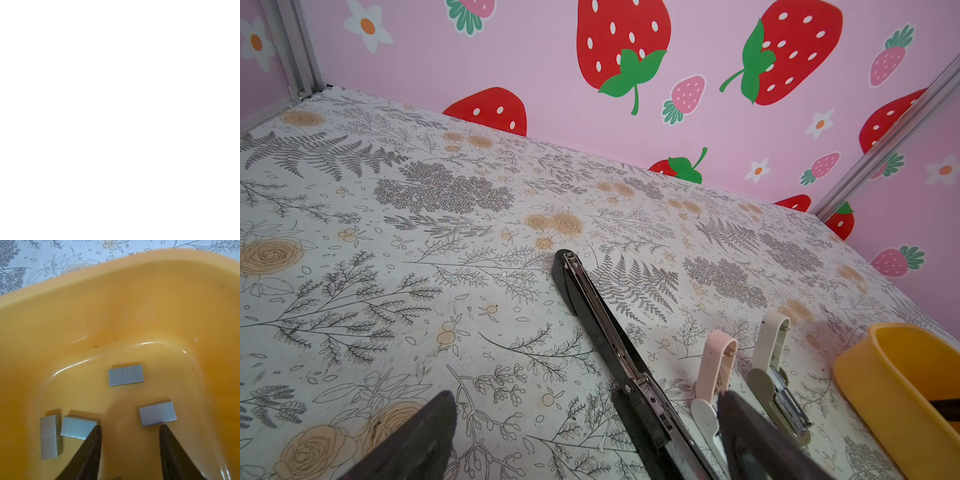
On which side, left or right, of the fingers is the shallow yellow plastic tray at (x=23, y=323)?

Left.

